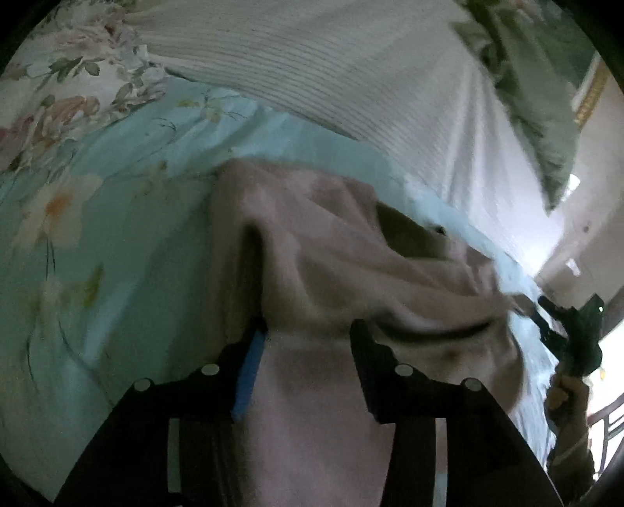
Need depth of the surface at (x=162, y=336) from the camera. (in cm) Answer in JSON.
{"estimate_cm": 12.0}
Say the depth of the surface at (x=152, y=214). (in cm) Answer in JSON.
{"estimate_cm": 15.4}
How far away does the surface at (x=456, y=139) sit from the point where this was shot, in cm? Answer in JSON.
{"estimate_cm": 32.3}
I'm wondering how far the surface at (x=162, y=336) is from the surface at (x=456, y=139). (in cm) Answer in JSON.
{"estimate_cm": 47.5}
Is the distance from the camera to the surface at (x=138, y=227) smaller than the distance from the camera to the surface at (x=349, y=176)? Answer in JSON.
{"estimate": true}
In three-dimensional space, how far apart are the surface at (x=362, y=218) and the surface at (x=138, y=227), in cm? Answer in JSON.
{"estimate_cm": 21.7}
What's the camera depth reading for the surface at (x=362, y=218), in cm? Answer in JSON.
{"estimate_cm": 25.8}
